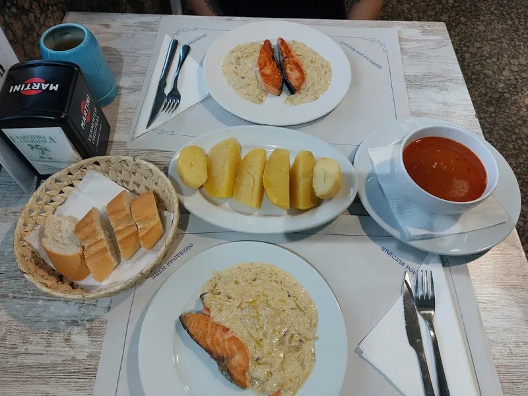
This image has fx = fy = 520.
The width across the wicker bread basket works out to 22.4 centimetres.
The distance between the camera and the paper placemat near (332, 128) comes out to 81.6 centimetres.
The estimated length of the paper placemat near (332, 128) is 43.5 centimetres.
The span of the folded napkin near (422, 218) along its longest direction is 19.9 centimetres.
